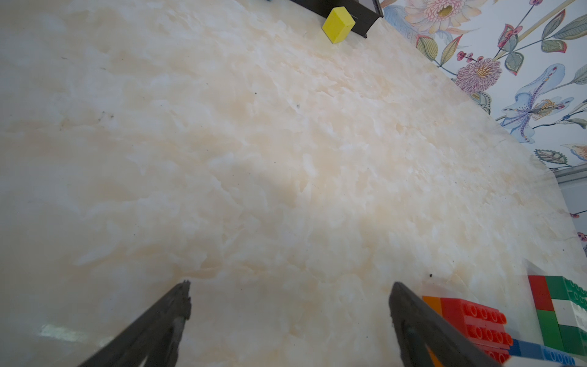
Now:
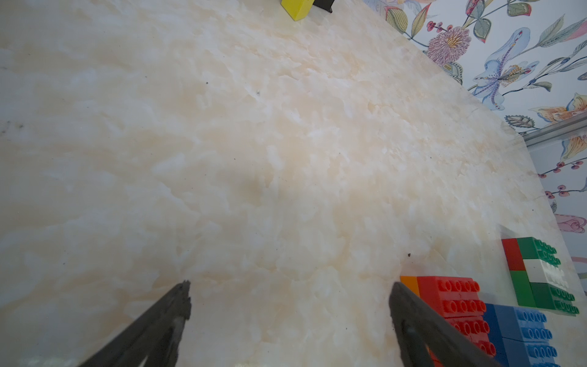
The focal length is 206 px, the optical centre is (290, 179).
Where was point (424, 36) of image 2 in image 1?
[453, 65]
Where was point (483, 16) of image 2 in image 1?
[516, 50]
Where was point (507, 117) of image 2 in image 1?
[537, 151]
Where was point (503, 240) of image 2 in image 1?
[530, 277]
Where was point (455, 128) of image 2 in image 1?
[481, 156]
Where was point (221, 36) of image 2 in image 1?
[269, 54]
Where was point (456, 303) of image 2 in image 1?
[481, 330]
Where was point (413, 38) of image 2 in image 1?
[442, 66]
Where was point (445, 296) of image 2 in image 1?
[470, 321]
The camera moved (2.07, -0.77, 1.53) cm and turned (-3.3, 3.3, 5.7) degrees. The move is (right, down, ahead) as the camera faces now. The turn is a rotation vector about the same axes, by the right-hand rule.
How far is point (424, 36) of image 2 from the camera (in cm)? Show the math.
Same point in image 1: (453, 65)
Lens distortion: small, but non-square pixels can throw off triangulation
Estimated depth ≈ 47.6 cm
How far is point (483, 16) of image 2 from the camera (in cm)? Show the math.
Same point in image 1: (516, 50)
Lens distortion: small, but non-square pixels can throw off triangulation
Estimated depth ≈ 42.6 cm
